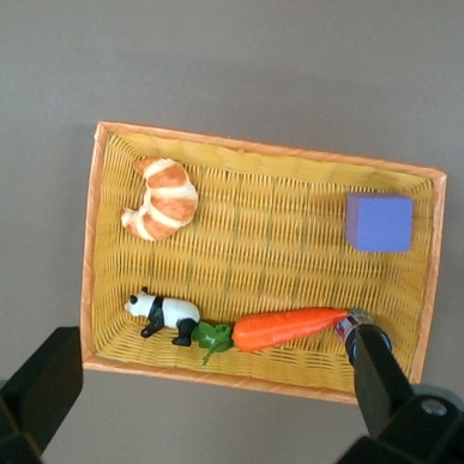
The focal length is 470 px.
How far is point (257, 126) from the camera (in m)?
0.57
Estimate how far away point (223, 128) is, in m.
0.57
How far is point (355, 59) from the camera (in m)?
0.57
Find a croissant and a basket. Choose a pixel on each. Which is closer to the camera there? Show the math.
Croissant: pixel (169, 203), depth ~ 52.4 cm
Basket: pixel (263, 247), depth ~ 58.1 cm
Depths: 52.4 < 58.1
Answer: croissant
